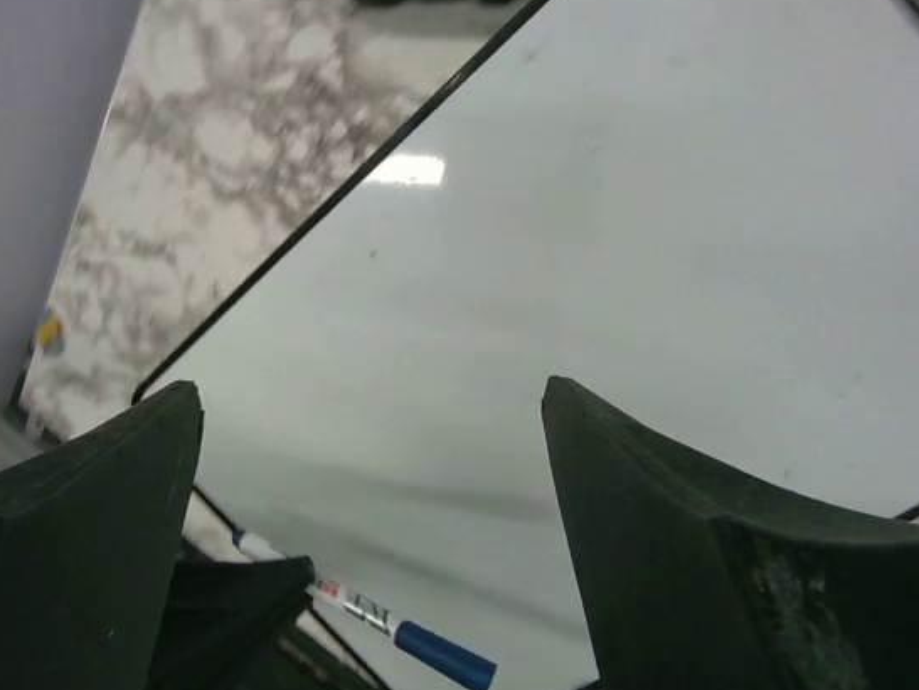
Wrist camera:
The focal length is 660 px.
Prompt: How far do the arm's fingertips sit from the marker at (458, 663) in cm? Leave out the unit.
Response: 15.0

